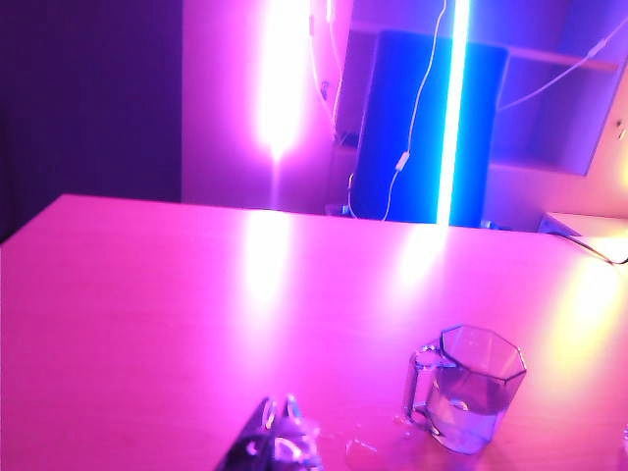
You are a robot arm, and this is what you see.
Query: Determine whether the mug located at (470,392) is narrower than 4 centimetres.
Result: no
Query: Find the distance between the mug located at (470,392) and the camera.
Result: 0.402 metres
